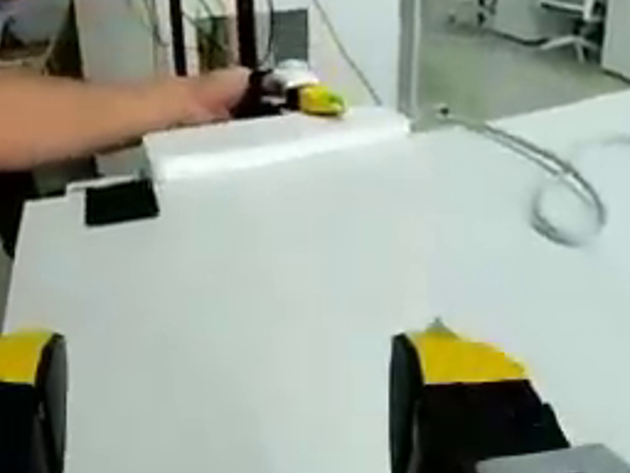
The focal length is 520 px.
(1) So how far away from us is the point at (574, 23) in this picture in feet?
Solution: ~11.0 feet
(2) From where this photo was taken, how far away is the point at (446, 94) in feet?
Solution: ~8.9 feet
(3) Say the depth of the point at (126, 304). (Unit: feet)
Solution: ~0.8 feet
